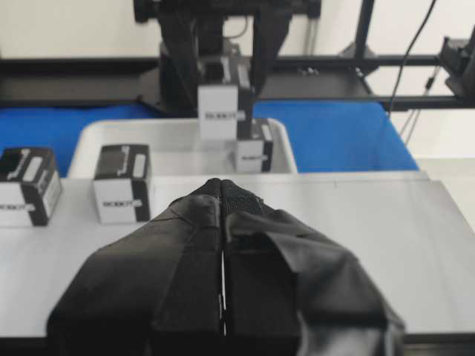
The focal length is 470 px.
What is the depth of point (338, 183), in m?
0.517
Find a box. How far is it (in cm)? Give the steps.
Location: (30, 183)
Edge pixels: (31, 147), (31, 225)
Size in the image = 225 - 147 = 78 px
Physical size ~ 7.7 cm
Distance = focal length * physical size / size in the image = 470 * 7.7 / 78 = 46.4 cm
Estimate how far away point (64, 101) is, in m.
0.775
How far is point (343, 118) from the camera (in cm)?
76.2
